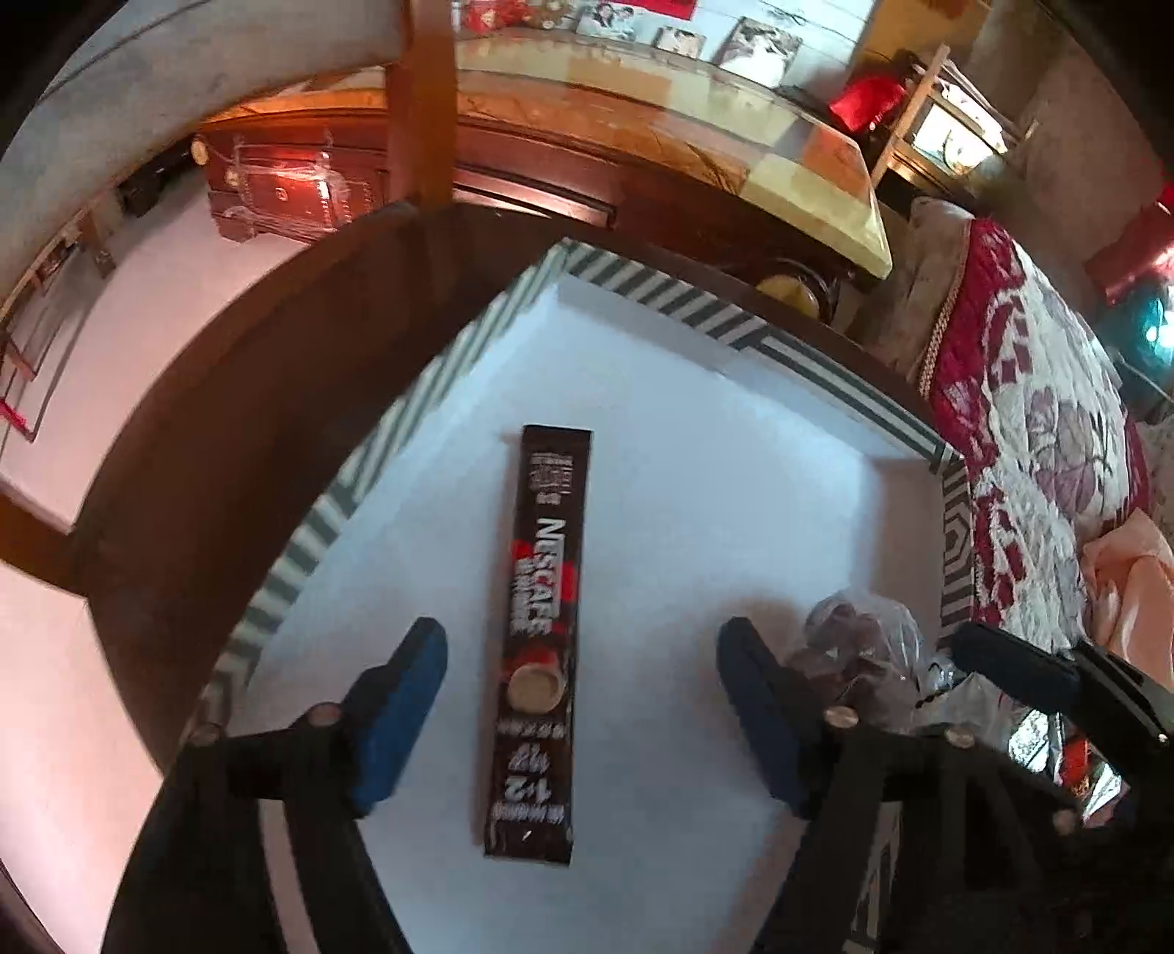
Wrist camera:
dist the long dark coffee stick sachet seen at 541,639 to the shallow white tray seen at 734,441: 11.5 cm
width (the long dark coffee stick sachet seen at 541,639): 2.2 cm
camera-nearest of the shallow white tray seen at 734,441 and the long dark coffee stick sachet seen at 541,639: The long dark coffee stick sachet
